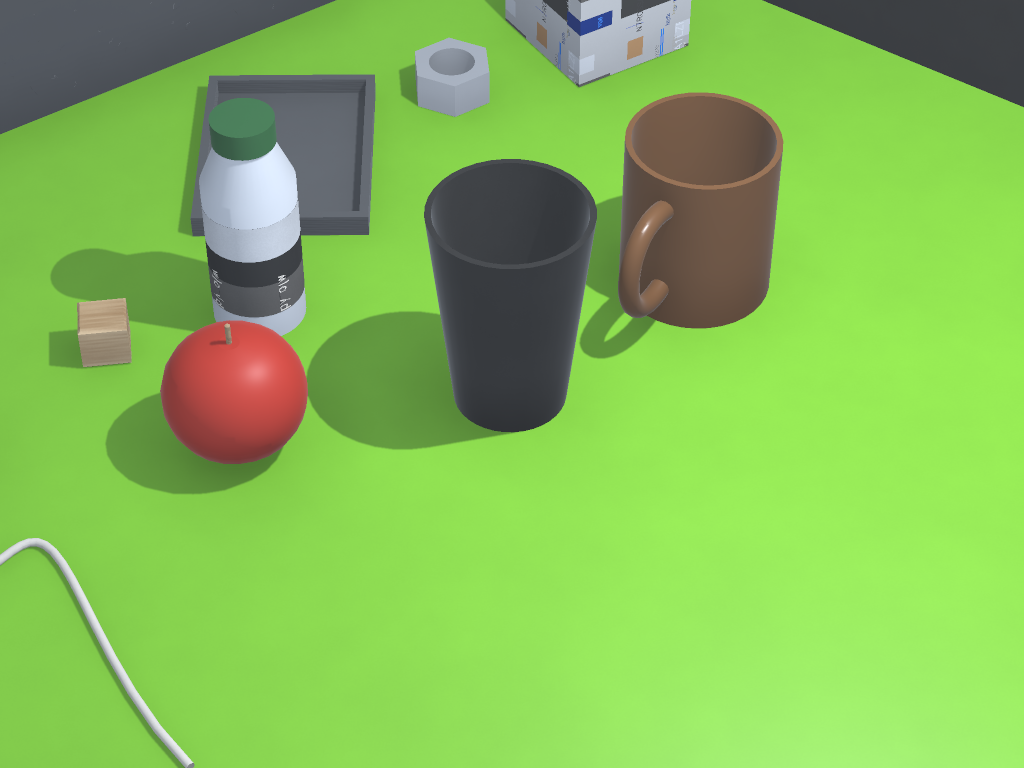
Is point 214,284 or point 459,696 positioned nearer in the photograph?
point 459,696

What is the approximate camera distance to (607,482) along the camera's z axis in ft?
3.494

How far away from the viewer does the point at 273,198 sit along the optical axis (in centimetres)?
108.0

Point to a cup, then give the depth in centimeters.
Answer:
[509,304], 102.2 centimeters

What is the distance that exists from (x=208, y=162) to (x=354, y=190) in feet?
0.467

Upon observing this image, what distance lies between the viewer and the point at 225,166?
1.072m

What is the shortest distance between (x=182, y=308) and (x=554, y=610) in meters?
0.264

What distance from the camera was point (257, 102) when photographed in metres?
1.077

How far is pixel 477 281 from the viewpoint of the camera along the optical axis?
1.015 m

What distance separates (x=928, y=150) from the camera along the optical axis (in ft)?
4.073

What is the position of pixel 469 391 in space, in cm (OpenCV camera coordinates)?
(-1.9, 0.3, 107.6)

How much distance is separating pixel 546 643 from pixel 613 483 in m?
0.099

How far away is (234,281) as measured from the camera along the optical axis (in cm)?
110.9

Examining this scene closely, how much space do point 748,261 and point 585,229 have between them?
111 millimetres

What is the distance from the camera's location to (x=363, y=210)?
1186 mm

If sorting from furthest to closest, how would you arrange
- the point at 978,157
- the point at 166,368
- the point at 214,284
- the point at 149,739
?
1. the point at 978,157
2. the point at 214,284
3. the point at 166,368
4. the point at 149,739

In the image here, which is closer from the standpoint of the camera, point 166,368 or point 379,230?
point 166,368

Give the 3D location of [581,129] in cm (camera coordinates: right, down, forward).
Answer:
(3.7, -13.5, 125.4)

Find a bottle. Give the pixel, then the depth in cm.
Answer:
[252,219], 108.1 cm
